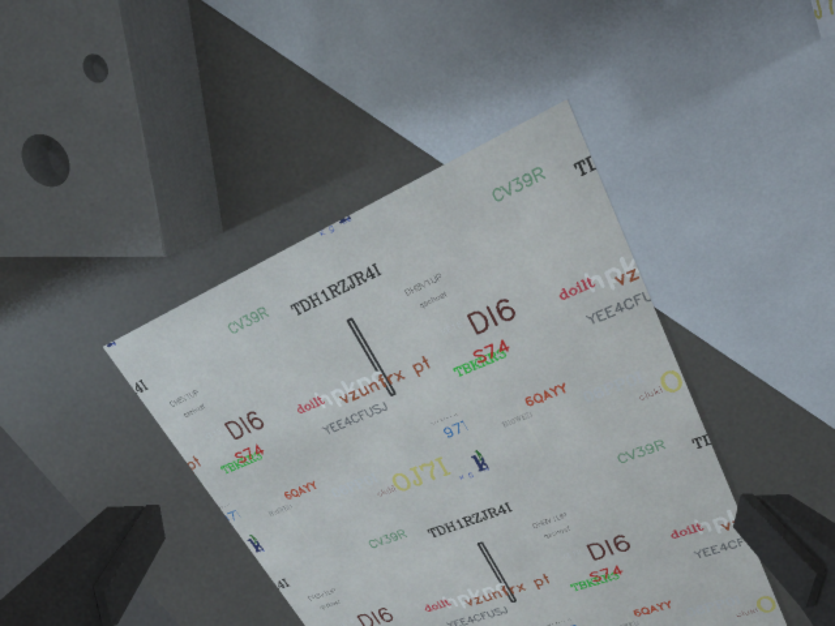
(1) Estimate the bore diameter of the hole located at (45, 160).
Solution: About 0.6 inches.
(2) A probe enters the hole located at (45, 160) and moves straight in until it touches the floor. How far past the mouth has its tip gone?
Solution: About 0.4 inches.
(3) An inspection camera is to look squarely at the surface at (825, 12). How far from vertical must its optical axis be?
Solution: About 90°.
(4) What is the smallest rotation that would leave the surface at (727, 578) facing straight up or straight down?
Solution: About 0°.
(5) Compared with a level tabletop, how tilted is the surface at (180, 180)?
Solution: About 90°.
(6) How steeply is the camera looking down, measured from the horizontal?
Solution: About 69°.
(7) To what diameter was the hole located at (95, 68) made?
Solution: About 0.3 inches.
